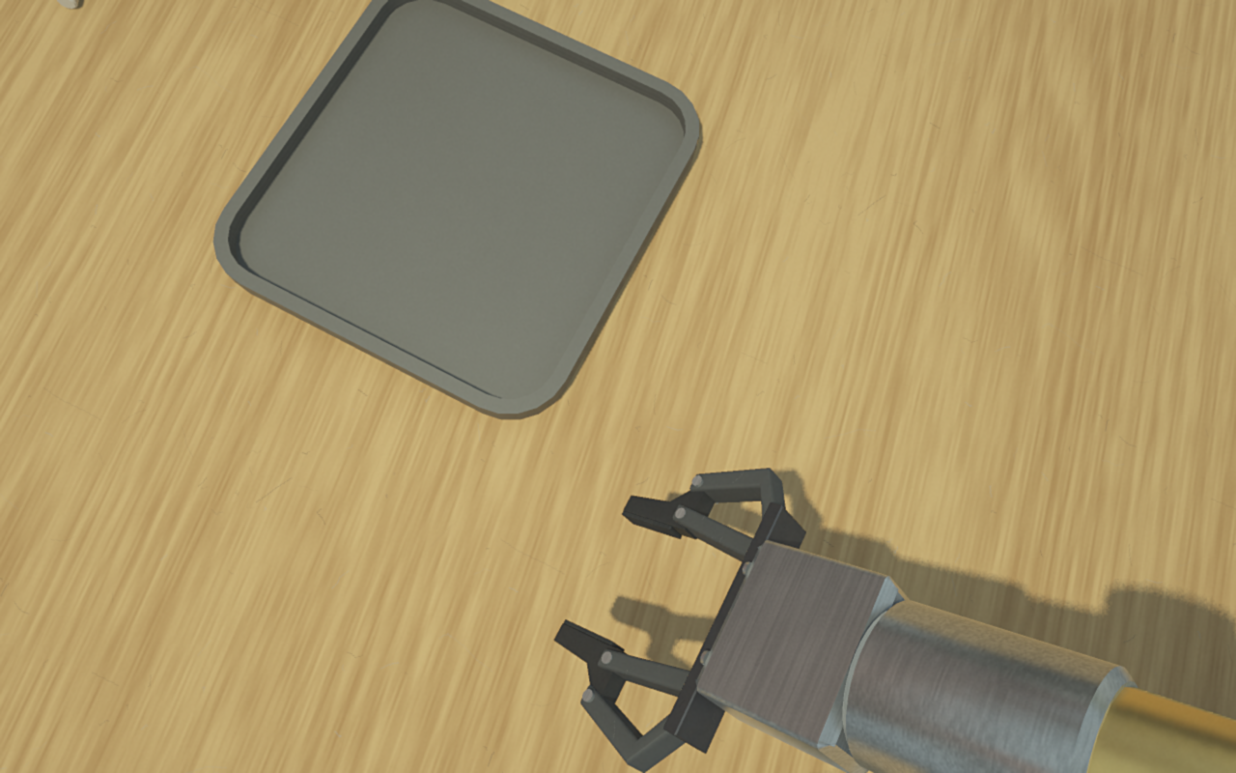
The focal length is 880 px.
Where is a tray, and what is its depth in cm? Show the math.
Position in the image: (462, 198)
Opposite edges: (298, 104), (628, 275)
Apparent size = sqrt((628 - 298)^2 + (275 - 104)^2) = 372 px
Actual size ≈ 21.3 cm
Depth = focal length * actual size / apparent size = 880 * 21.3 / 372 = 50.4 cm
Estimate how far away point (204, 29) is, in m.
0.530
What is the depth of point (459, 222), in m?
0.495
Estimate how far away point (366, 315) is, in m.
0.479
